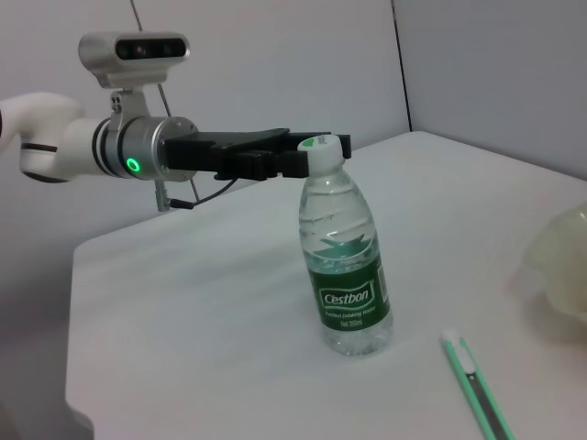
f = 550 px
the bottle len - 17.4 cm.
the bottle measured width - 5.7 cm.
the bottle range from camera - 40.2 cm.
